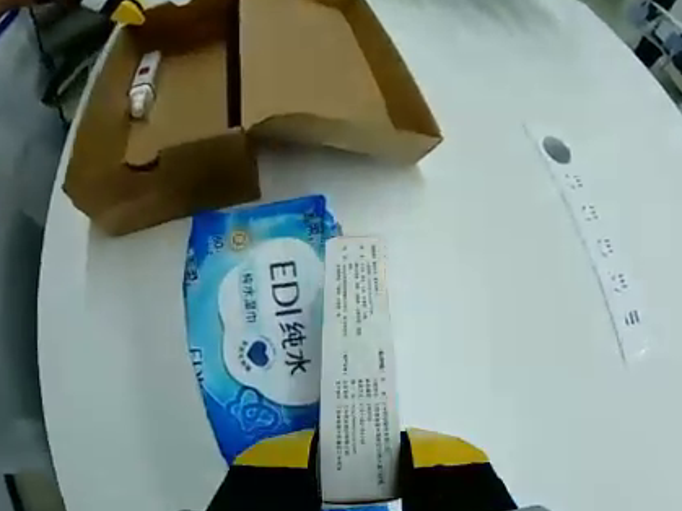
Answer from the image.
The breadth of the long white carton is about 2.5 cm.
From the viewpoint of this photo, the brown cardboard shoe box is 25.5 cm away.
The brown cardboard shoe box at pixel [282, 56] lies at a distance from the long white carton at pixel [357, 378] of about 28.3 cm.
